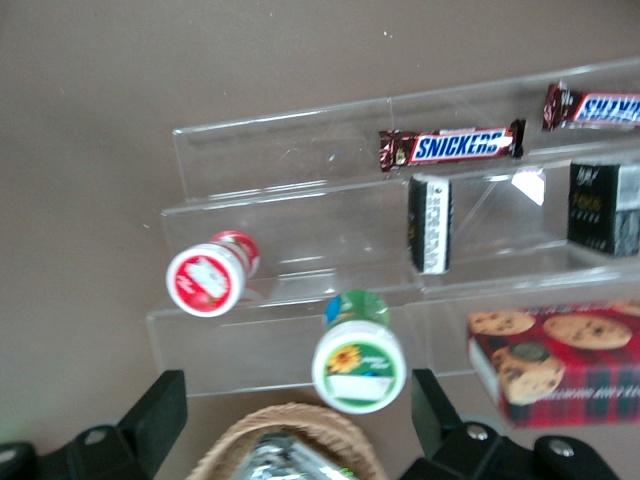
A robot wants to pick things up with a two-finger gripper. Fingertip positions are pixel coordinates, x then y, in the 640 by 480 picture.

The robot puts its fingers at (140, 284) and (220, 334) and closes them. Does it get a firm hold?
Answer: No

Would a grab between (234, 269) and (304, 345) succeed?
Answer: No

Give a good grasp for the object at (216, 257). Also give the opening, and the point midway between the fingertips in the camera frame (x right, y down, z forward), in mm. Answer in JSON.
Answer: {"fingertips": [[183, 237], [247, 307]], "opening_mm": 77, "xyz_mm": [-89, 26, 315]}

